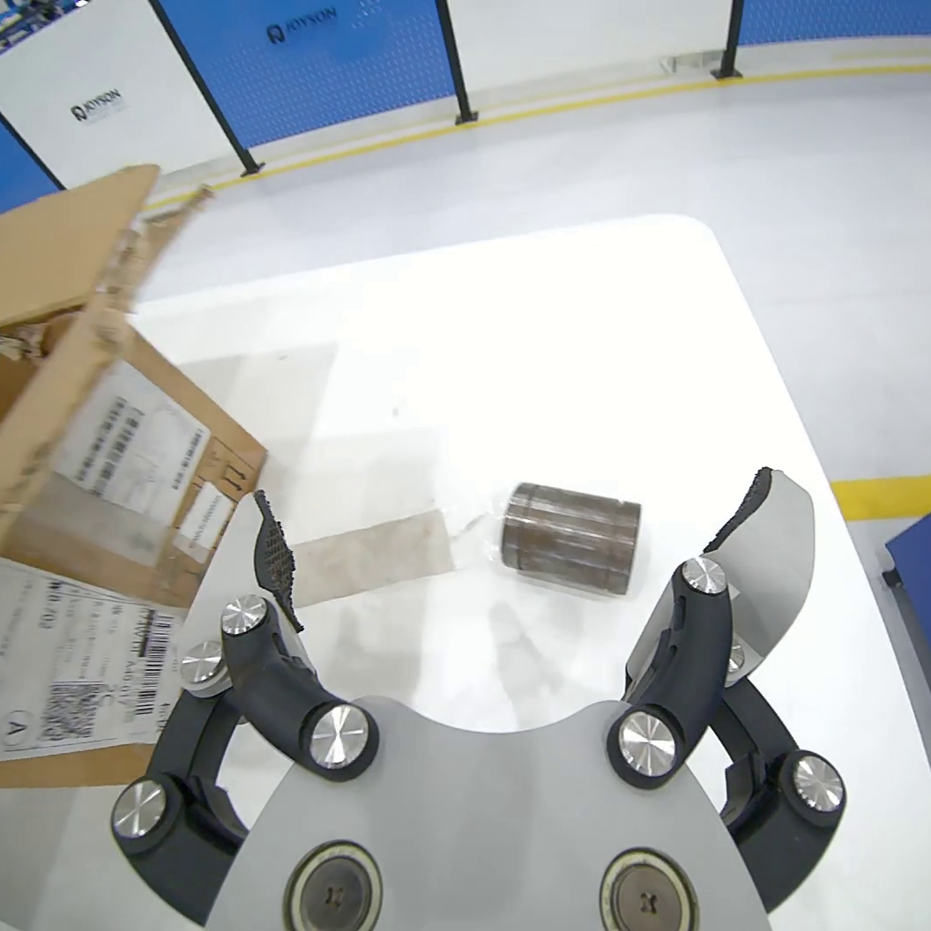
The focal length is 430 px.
The dark metal cylinder has a width of 7.2 centimeters.
Along the camera's viewing axis, the dark metal cylinder is 22.3 centimeters out.
